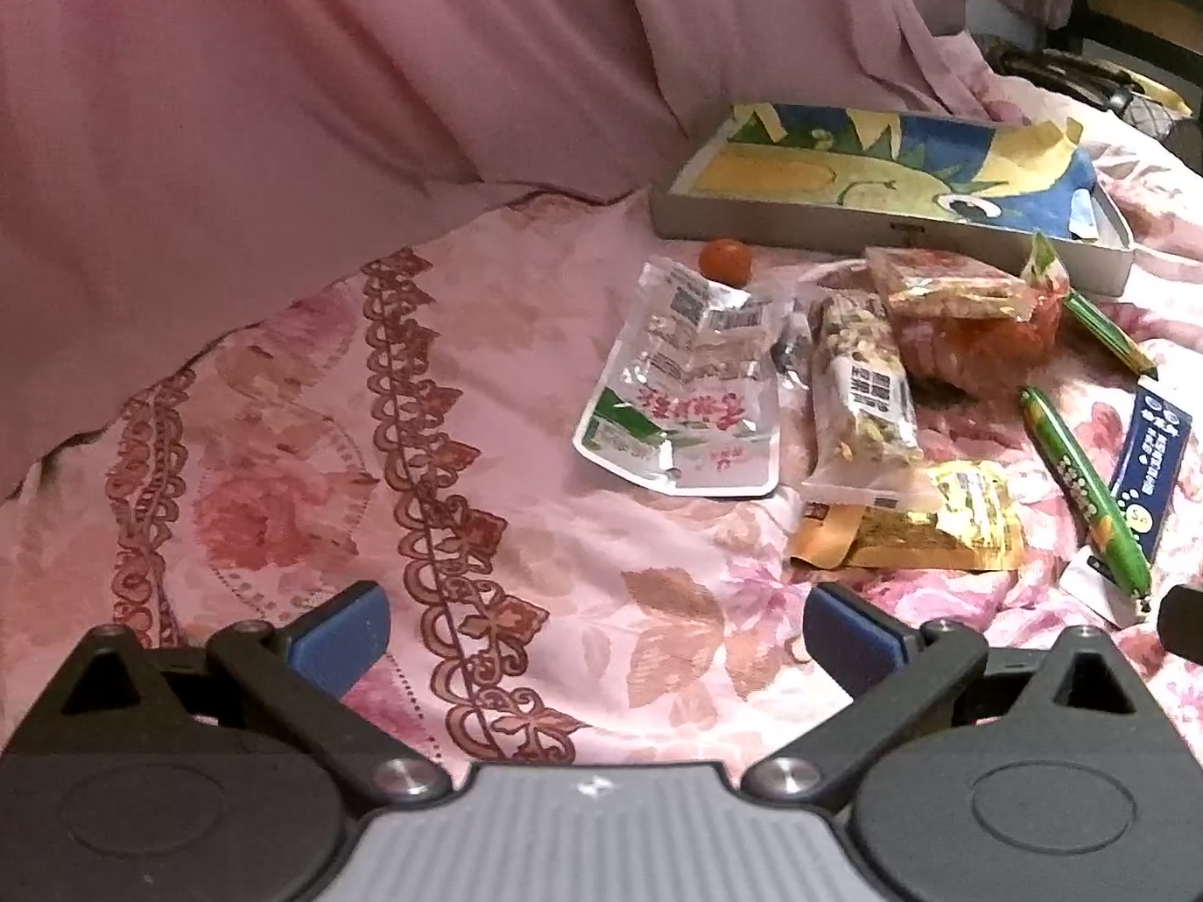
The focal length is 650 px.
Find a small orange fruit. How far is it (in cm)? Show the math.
Position in the image: (725, 261)
Edges: (699, 253), (753, 269)
Size in pixels = √((753 - 699)² + (269 - 253)²) = 56 px
Physical size ≈ 3.5 cm
Depth = focal length · physical size / size in pixels = 650 · 3.5 / 56 = 40.6 cm
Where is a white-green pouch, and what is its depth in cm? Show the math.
Position in the image: (685, 401)
Edges: (606, 360), (780, 410)
Size in pixels = √((780 - 606)² + (410 - 360)²) = 181 px
Physical size ≈ 8.9 cm
Depth = focal length · physical size / size in pixels = 650 · 8.9 / 181 = 32.0 cm
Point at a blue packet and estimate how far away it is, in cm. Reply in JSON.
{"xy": [1154, 467], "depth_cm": 25.3}
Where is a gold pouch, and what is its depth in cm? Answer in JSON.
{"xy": [935, 524], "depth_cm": 25.0}
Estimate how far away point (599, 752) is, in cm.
20.5
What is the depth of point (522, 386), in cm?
34.3
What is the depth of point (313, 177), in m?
0.487
